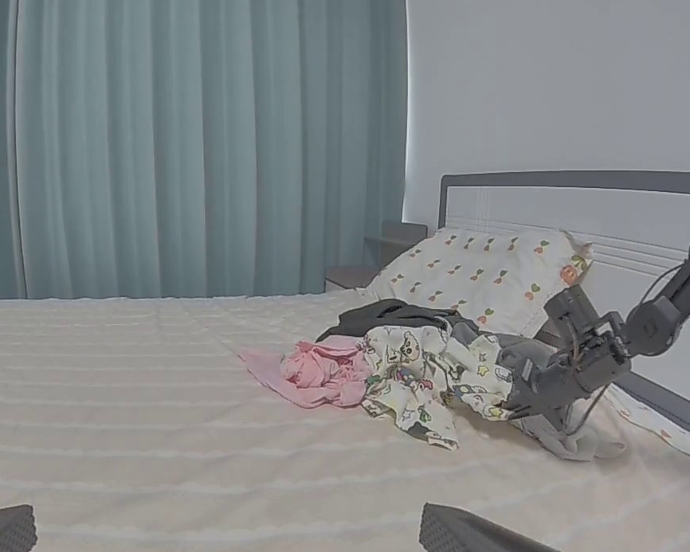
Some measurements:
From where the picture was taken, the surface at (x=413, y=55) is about 1.795 metres away.
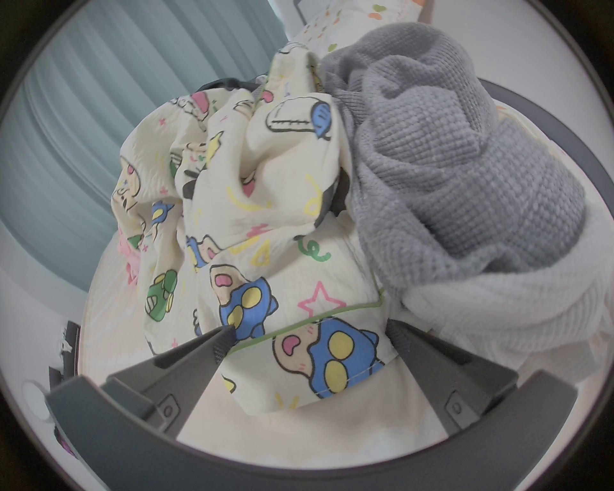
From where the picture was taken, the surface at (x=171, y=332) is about 0.096 metres away.
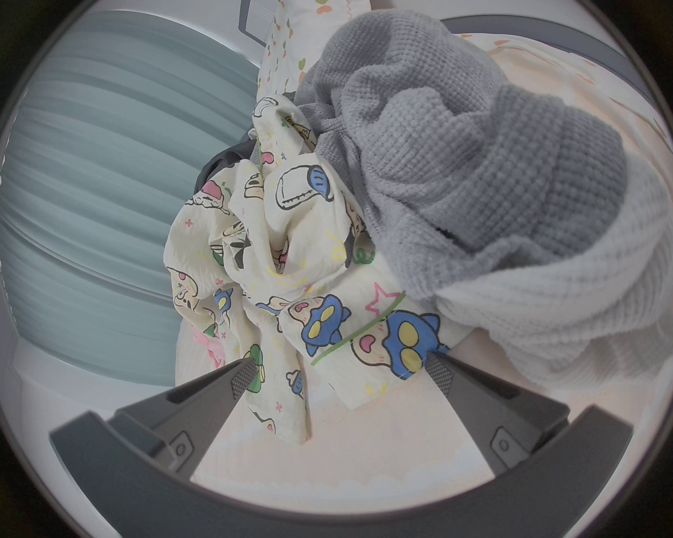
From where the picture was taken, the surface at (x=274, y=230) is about 0.101 metres away.
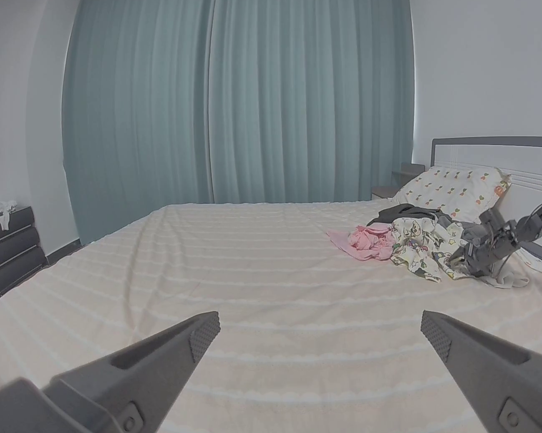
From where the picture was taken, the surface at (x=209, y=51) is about 1.430 metres away.
